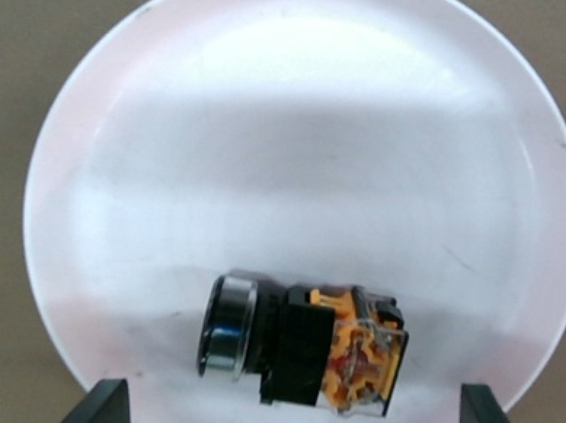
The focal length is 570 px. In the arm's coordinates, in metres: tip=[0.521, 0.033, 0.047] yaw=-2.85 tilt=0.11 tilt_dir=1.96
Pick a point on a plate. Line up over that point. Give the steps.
Plate: at (296, 118)
Going straight down, the gripper lands at: (302, 361)
Offset right in the image ≈ -0.001 m
Offset up in the image ≈ 0.077 m
Image right, in the arm's axes = (cos(yaw), sin(yaw)) = (cos(-2.85), sin(-2.85)) = (-0.958, -0.287)
Image up, in the arm's axes = (-sin(yaw), cos(yaw)) = (0.287, -0.958)
Move = offset right × image right + offset up × image up = -0.001 × (-0.958, -0.287) + 0.077 × (0.287, -0.958) = (0.023, -0.073) m
Target = tip + move = (0.521, 0.033) + (0.023, -0.073) = (0.544, -0.040) m
Distance to move = √(0.023² + (-0.073)²) = 0.077 m
Lined up already (within 0.02 m)? 0.077 ≥ 0.02, so no
